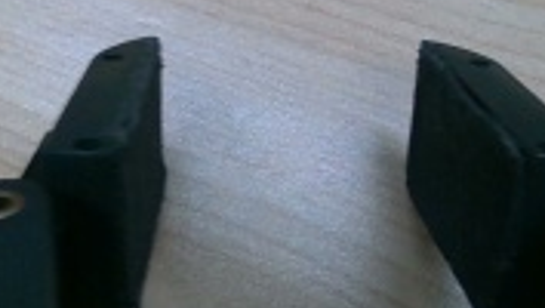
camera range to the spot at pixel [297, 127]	11.4 cm.
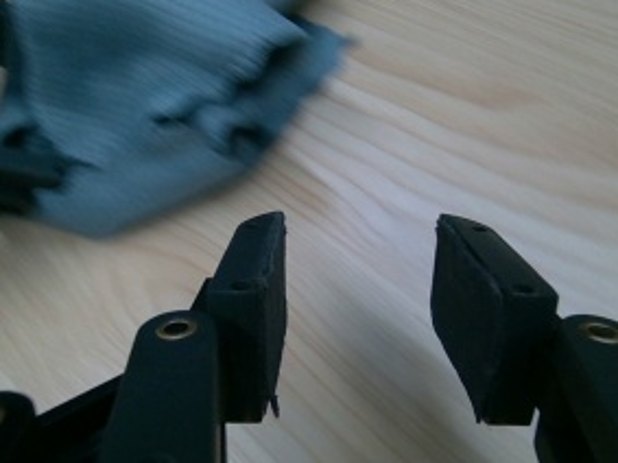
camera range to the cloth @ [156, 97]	14.9 cm.
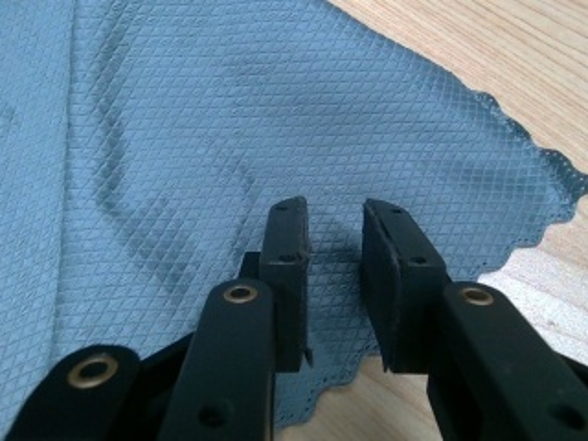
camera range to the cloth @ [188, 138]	11.0 cm.
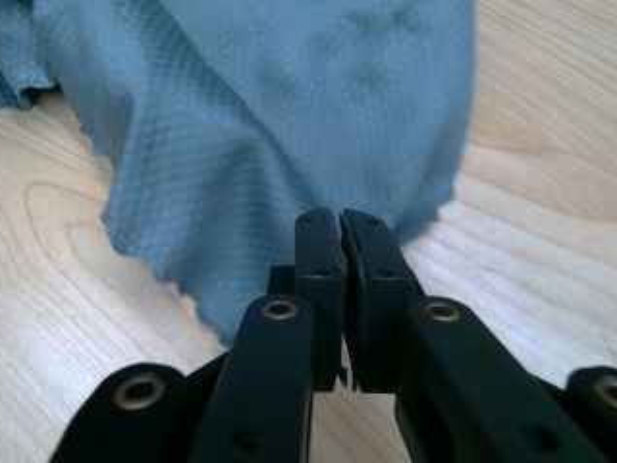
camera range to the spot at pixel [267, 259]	10.1 cm.
